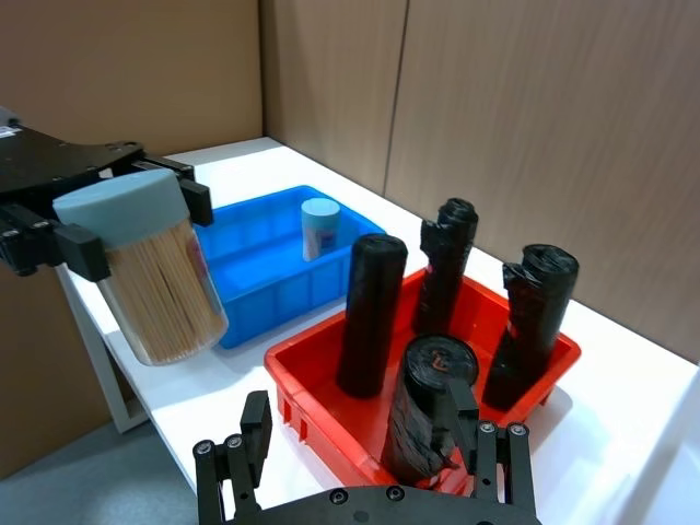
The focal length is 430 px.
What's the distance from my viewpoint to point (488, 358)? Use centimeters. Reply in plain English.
The range from the camera to point (488, 358) is 46.7 centimeters.
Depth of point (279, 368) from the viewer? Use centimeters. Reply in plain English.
From where the picture was taken, point (279, 368) is about 34.5 centimeters away.
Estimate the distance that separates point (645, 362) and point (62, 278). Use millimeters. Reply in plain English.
The straight-line distance between point (645, 362) and point (62, 278) is 906 millimeters.
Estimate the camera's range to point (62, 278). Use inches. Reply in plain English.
In this image, the depth of point (62, 278) is roughly 30.4 inches.
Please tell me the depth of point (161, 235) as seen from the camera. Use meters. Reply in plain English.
From the lens, point (161, 235) is about 0.176 meters away.
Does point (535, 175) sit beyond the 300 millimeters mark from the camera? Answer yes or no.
Yes
